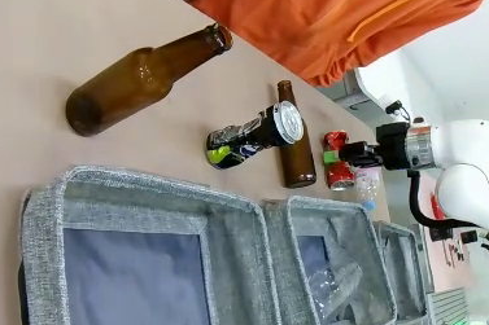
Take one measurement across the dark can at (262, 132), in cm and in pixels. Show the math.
True size ≈ 13.8 cm
Opposite edges: (207, 158), (300, 116)
Size in pixels = √((300 - 207)² + (158 - 116)²) = 102 px
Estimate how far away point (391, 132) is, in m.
0.898
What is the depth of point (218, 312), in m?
0.564
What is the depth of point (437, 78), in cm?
309.1
